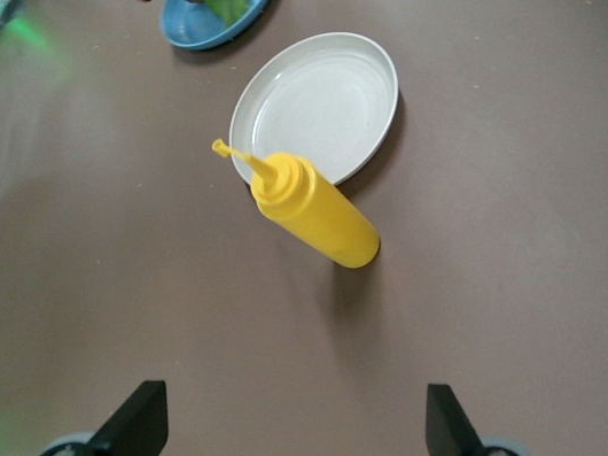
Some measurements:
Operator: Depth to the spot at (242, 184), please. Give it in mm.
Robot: 512 mm
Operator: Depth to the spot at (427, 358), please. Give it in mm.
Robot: 349 mm
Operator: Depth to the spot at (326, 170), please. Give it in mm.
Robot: 453 mm
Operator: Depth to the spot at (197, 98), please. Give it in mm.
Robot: 605 mm
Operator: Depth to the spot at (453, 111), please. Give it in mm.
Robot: 417 mm
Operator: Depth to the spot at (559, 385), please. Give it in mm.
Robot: 301 mm
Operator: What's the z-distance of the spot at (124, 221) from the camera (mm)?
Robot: 586 mm
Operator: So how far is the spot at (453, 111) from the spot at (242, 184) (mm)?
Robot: 241 mm
